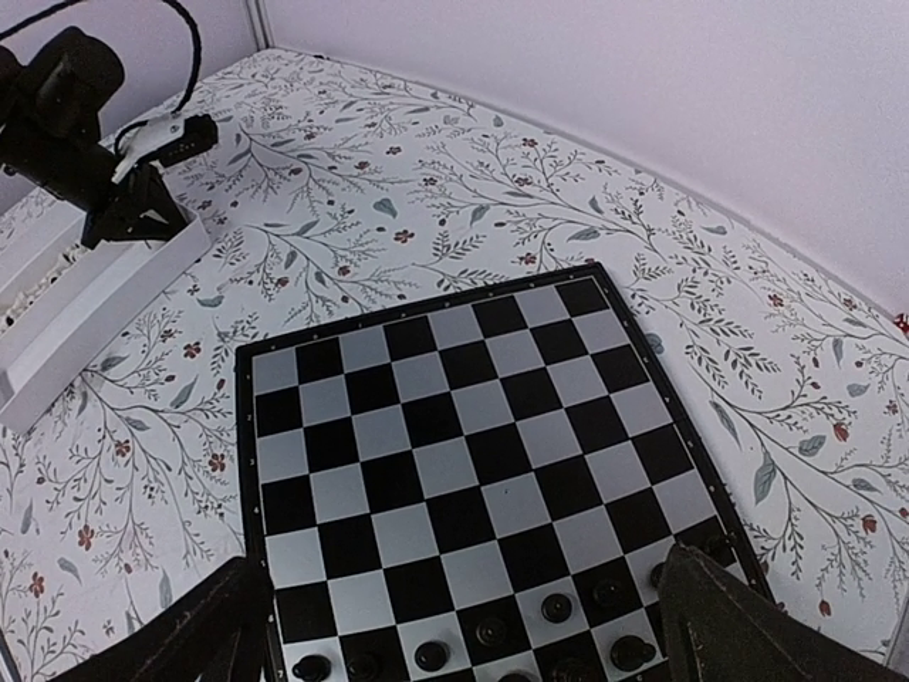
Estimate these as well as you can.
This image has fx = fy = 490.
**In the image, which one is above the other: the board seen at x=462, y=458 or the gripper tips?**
the board seen at x=462, y=458

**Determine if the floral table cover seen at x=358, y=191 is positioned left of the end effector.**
yes

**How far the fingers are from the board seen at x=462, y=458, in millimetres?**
180 millimetres

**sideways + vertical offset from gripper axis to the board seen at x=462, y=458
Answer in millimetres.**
right: 3 millimetres, then down: 91 millimetres

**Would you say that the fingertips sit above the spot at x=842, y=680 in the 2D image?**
yes

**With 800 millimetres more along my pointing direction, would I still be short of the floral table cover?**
no

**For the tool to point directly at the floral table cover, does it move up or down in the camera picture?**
up

